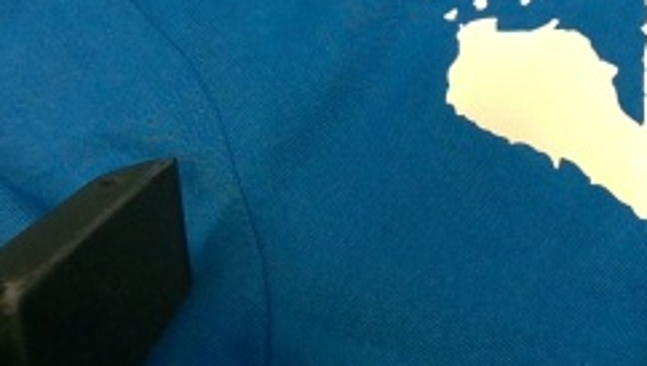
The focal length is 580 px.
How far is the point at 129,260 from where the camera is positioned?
7.5 cm

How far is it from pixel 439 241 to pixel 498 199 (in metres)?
0.013

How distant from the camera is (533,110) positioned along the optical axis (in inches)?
4.13

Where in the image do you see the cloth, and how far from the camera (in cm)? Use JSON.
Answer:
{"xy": [351, 153], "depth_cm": 10.6}

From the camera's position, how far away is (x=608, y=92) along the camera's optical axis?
4.11 inches

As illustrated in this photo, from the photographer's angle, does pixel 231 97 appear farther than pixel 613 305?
Yes

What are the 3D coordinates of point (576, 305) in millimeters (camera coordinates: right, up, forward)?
(41, -20, 90)

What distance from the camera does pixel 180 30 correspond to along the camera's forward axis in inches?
4.78

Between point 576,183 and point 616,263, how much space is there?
15 millimetres

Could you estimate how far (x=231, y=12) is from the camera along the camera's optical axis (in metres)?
0.122

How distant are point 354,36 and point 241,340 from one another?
6.2 centimetres

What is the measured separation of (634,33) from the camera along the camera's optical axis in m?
0.109

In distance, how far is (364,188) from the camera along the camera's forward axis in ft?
0.337

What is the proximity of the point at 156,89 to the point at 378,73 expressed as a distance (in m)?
0.042

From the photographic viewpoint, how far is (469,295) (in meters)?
0.093

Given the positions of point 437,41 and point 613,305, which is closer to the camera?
point 613,305

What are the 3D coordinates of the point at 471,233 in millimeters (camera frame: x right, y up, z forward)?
(25, -9, 97)

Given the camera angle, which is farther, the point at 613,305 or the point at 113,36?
the point at 113,36
